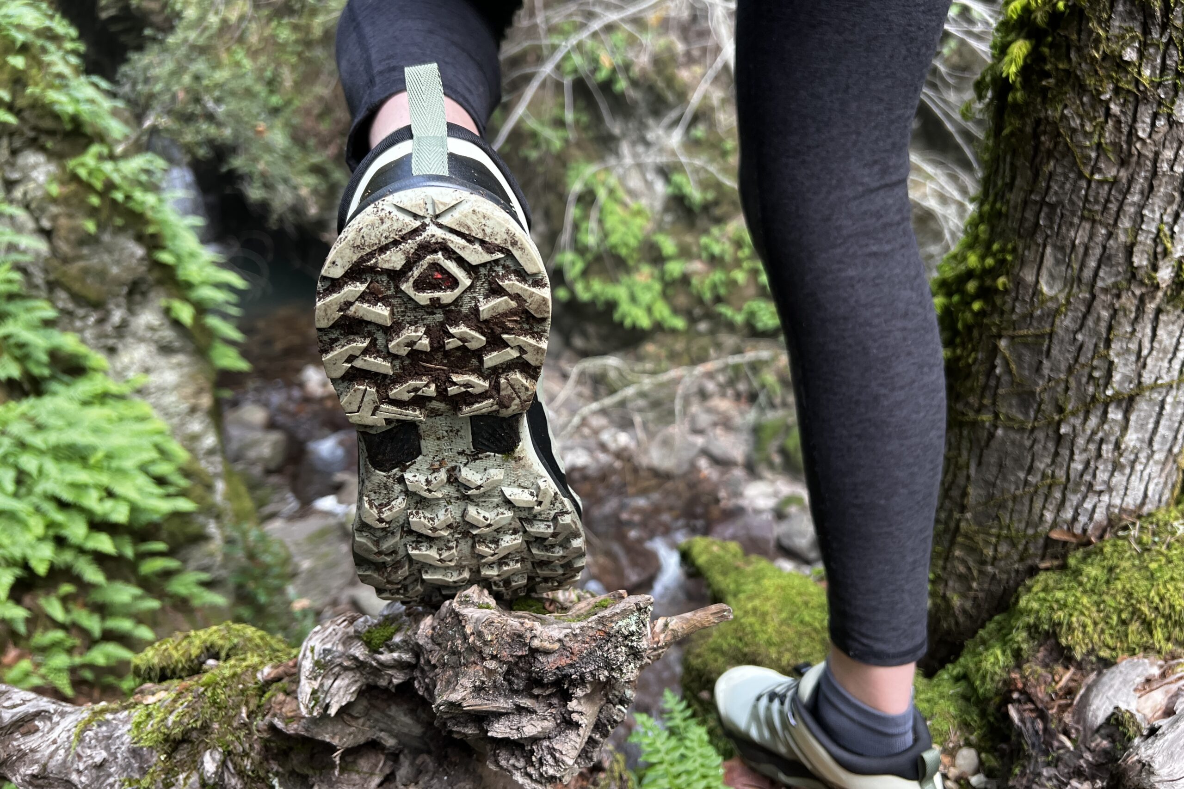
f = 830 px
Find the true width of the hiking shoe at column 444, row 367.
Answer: About 9.8cm.
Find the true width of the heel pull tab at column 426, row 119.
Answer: About 1.6cm.
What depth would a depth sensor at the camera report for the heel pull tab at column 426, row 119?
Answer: About 39.6cm.
